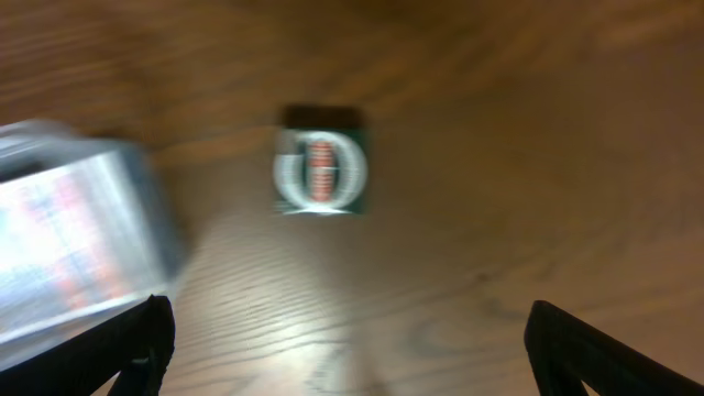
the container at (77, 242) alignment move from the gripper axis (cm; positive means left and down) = 18.3, 5.5
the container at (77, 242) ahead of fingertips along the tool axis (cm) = 13.0
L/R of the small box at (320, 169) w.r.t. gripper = left
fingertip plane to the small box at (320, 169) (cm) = 16.1
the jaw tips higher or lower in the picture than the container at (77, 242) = lower
